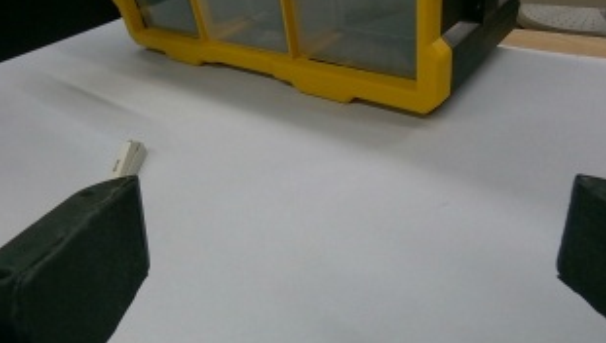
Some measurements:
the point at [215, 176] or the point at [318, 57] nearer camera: point at [215, 176]
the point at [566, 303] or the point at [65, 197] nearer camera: point at [566, 303]
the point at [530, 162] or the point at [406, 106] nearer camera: point at [530, 162]
